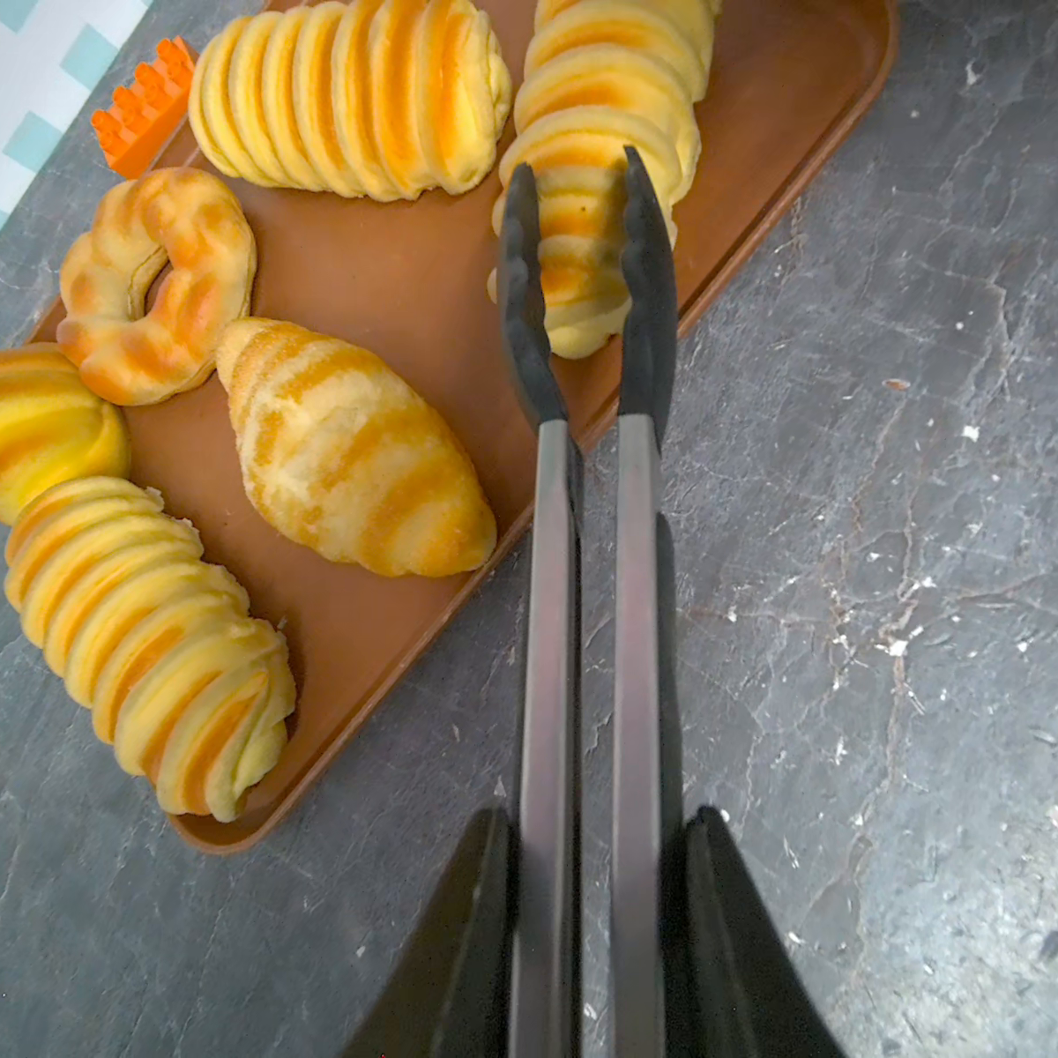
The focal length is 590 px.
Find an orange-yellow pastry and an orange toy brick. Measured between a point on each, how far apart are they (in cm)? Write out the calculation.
Orange-yellow pastry: pixel (21, 428), depth ≈ 25.0 cm
Orange toy brick: pixel (145, 115), depth ≈ 29.2 cm
Difference across the image ≈ 15.1 cm
Depth difference = 29.2 - 25.0 = 4.2 cm
Total distance = √(difference across the image² + depth difference²) = √(15.1² + 4.2²) = 15.7 cm
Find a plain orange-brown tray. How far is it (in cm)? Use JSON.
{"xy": [374, 273], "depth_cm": 25.1}
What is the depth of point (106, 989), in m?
0.24
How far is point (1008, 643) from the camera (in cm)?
16.7
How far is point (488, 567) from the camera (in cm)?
20.9
